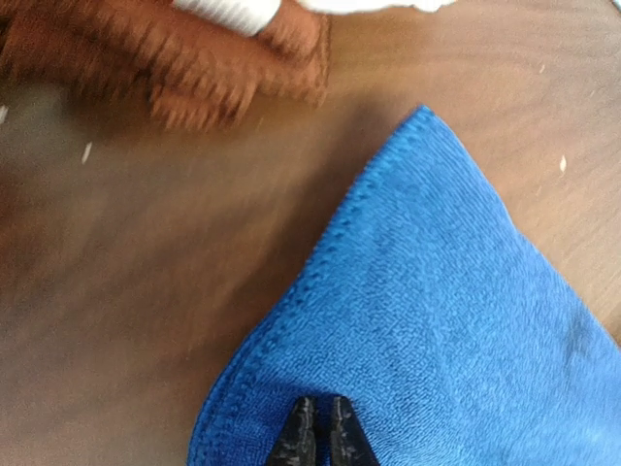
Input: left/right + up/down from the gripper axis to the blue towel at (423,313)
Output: right 1.3 in, then up 1.0 in
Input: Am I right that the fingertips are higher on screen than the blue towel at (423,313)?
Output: no
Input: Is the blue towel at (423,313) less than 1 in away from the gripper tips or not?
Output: no
